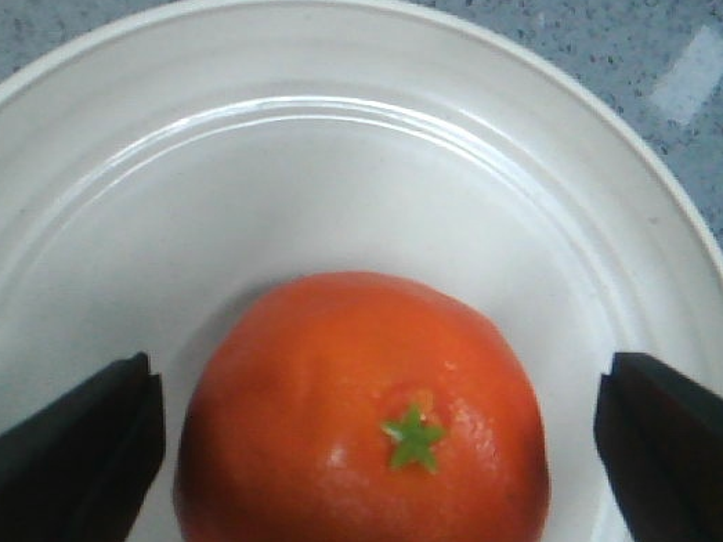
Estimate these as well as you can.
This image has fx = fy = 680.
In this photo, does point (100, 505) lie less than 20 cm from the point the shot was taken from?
Yes
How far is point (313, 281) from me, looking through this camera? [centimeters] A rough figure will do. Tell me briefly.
Along the camera's viewing axis, point (313, 281) is 13 cm out.
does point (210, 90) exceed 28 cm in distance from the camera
No
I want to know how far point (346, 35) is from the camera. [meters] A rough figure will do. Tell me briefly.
The range from the camera to point (346, 35) is 0.16 m.
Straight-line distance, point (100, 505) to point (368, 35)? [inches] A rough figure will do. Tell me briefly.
Point (100, 505) and point (368, 35) sit about 5 in from each other.
